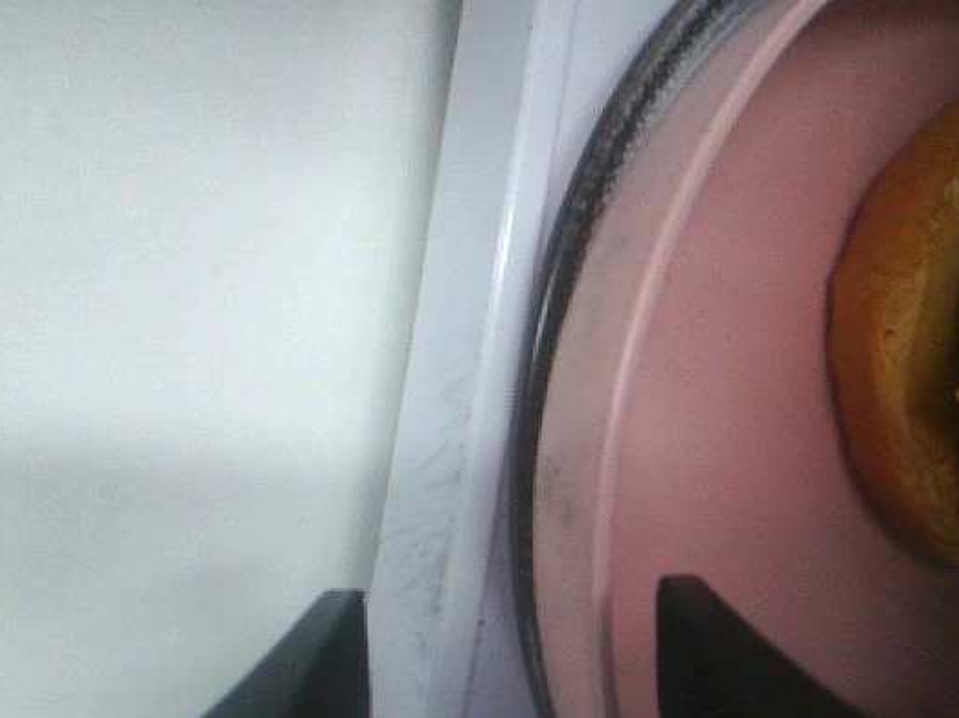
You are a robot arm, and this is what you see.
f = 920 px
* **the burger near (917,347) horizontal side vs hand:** Right
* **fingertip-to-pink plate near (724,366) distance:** 8.8cm
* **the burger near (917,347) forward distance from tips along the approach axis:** 6.9cm
